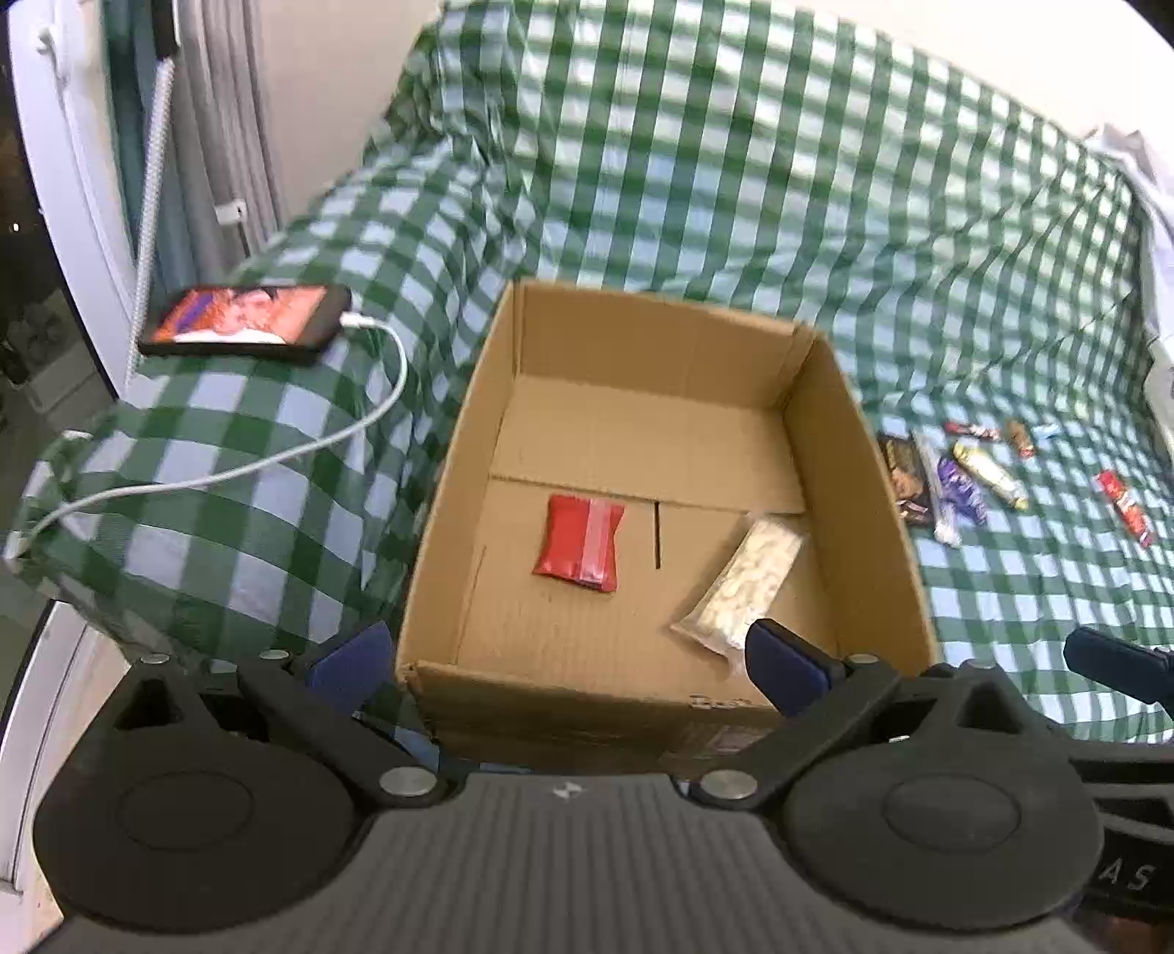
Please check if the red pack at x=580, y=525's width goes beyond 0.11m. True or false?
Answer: False.
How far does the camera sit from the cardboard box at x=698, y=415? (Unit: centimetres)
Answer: Approx. 49.4cm.
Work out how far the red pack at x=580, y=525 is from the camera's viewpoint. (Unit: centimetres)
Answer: Approx. 39.0cm.
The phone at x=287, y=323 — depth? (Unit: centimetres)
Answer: Approx. 31.1cm.
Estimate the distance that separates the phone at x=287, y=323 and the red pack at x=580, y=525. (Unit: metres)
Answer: Approx. 0.247m.
